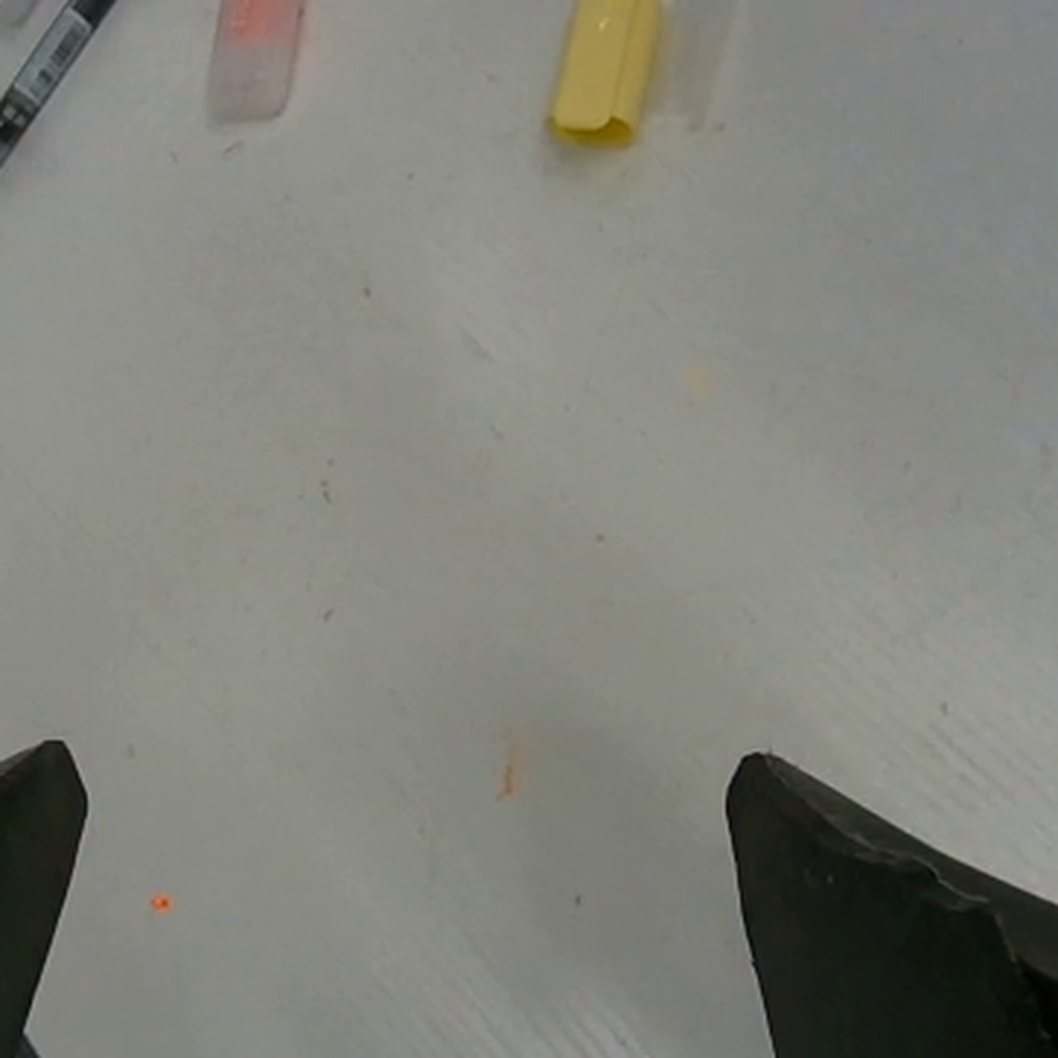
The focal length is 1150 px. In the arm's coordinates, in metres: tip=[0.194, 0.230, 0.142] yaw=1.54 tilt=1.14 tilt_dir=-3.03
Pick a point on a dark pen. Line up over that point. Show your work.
Dark pen: at (62, 39)
Spot straight below the gripper: (578, 845)
Error right in the image ~ -0.154 m
Error up in the image ~ 0.245 m
Image right, in the arm's axes = (cos(yaw), sin(yaw)) = (cos(1.54), sin(1.54)) = (0.031, 1.000)
Image up, in the arm's axes = (-sin(yaw), cos(yaw)) = (-1.000, 0.031)
Move = error right * image right + error up * image up = -0.154 * (0.031, 1.000) + 0.245 * (-1.000, 0.031) = (-0.250, -0.146) m
Target = tip + move = (0.194, 0.230) + (-0.250, -0.146) = (-0.056, 0.084) m
Distance to move = sqrt((-0.250)**2 + (-0.146)**2) = 0.290 m
Lined up to begin with (within 0.02 m)? 0.290 >= 0.02, so no
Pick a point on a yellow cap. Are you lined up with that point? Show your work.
Yellow cap: at (601, 94)
Spot straight below the gripper: (578, 845)
Error right in the image ~ 0.013 m
Error up in the image ~ 0.182 m
Image right, in the arm's axes = (cos(yaw), sin(yaw)) = (cos(1.54), sin(1.54)) = (0.031, 1.000)
Image up, in the arm's axes = (-sin(yaw), cos(yaw)) = (-1.000, 0.031)
Move = error right * image right + error up * image up = 0.013 * (0.031, 1.000) + 0.182 * (-1.000, 0.031) = (-0.182, 0.019) m
Target = tip + move = (0.194, 0.230) + (-0.182, 0.019) = (0.012, 0.249) m
Distance to move = sqrt((-0.182)**2 + 0.019**2) = 0.183 m
Lined up (within 0.02 m)? 0.183 >= 0.02, so no
